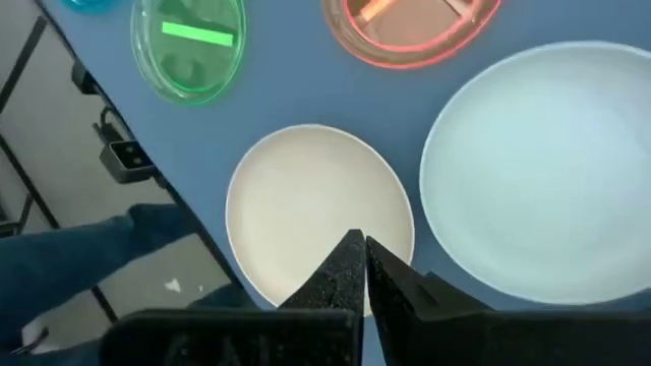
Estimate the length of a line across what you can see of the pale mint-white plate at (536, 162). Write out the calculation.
Real size ≈ 19.5 cm
Edge pixels: (535, 49), (535, 300)
Size in pixels = 300 − 49 = 251 px
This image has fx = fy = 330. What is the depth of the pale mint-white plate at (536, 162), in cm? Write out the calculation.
Depth = focal length × real size ÷ size in pixels = 330 × 19.5 ÷ 251 = 25.6 cm
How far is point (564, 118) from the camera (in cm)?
25.5
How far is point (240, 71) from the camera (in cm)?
35.6
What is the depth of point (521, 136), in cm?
26.7
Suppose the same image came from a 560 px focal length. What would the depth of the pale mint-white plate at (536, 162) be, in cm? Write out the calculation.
Depth = focal length × real size ÷ size in pixels = 560 × 19.5 ÷ 251 = 43.5 cm
